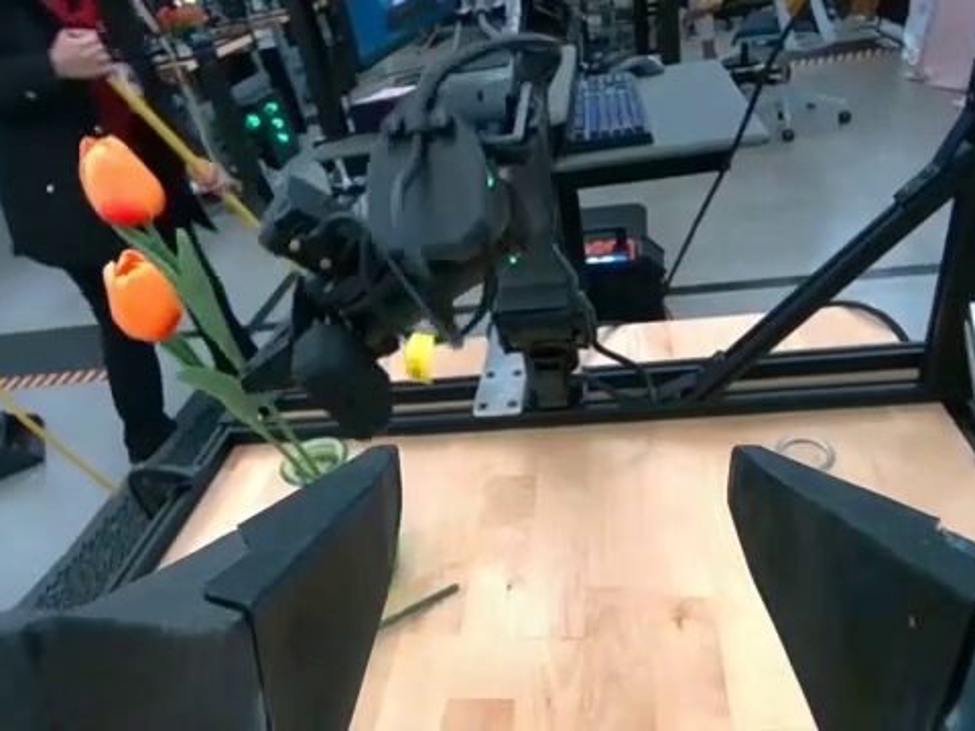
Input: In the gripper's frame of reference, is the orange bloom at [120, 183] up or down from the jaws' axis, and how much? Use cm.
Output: up: 3.2 centimetres
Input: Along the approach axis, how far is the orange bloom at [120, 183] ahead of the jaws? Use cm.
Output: 25.4 centimetres
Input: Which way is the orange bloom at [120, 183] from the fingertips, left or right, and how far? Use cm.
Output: left: 21.1 centimetres
